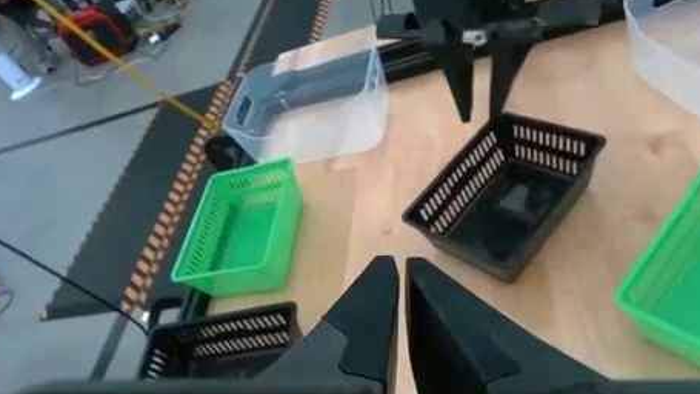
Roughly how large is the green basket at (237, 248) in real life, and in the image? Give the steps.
True size ~ 15.6 cm
Opposite edges: (222, 295), (266, 164)
Size in pixels = sqrt((266 - 222)**2 + (295 - 164)**2) = 138 px
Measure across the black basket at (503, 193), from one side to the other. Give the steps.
True size ~ 11.1 cm
Opposite edges: (464, 148), (558, 222)
Size in pixels = sqrt((558 - 464)**2 + (222 - 148)**2) = 120 px
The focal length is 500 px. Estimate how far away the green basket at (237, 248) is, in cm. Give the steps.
Distance from the camera = focal length * true size / size in pixels = 500 * 15.6 / 138 = 56.5 cm
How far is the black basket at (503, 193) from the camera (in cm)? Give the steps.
Distance from the camera = focal length * true size / size in pixels = 500 * 11.1 / 120 = 46.2 cm
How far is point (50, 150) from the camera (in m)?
3.239
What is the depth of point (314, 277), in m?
0.508
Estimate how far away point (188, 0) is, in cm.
438.5
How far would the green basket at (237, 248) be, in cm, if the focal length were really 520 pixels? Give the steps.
Distance from the camera = focal length * true size / size in pixels = 520 * 15.6 / 138 = 58.8 cm
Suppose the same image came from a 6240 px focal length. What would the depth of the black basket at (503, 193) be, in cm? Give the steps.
Distance from the camera = focal length * true size / size in pixels = 6240 * 11.1 / 120 = 577.2 cm
